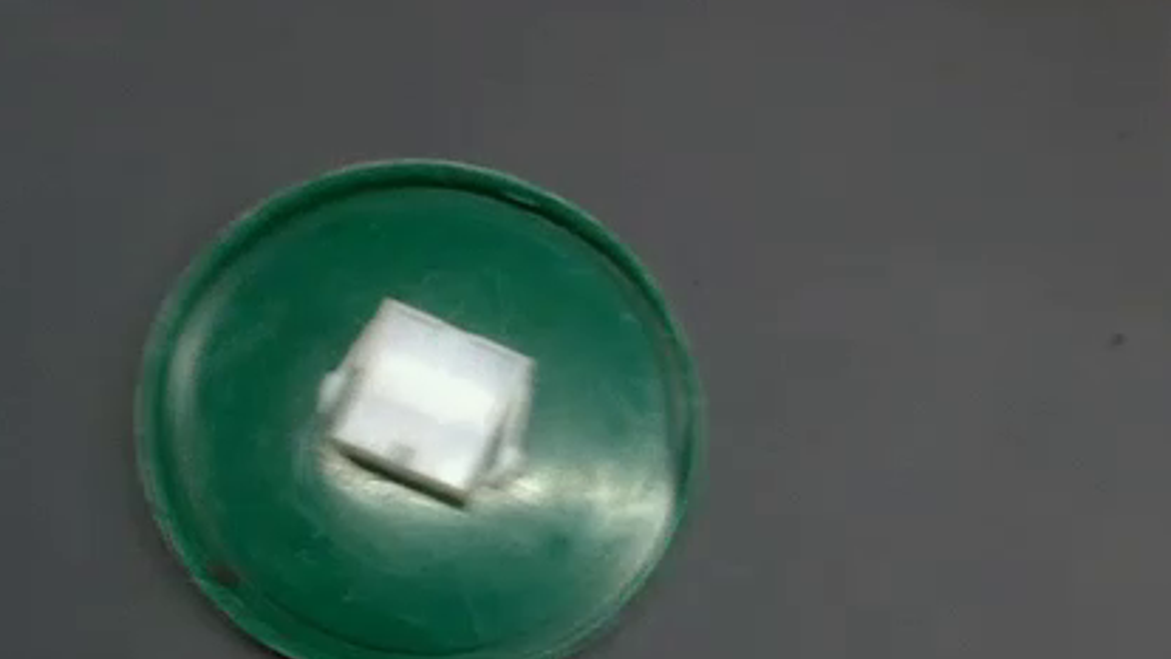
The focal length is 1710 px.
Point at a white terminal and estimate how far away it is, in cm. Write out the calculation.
Position in the image: (425, 400)
Opposite edges: (340, 366), (522, 444)
Apparent size = sqrt((522 - 340)^2 + (444 - 366)^2) = 198 px
Actual size ≈ 3.2 cm
Depth = focal length * actual size / apparent size = 1710 * 3.2 / 198 = 27.6 cm
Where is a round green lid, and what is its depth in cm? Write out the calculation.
Position in the image: (383, 575)
Opposite edges: (226, 231), (612, 617)
Apparent size = sqrt((612 - 226)^2 + (617 - 231)^2) = 546 px
Actual size ≈ 8.8 cm
Depth = focal length * actual size / apparent size = 1710 * 8.8 / 546 = 27.6 cm
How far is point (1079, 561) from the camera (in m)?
0.300
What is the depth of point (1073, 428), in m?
0.304
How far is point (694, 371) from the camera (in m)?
0.291
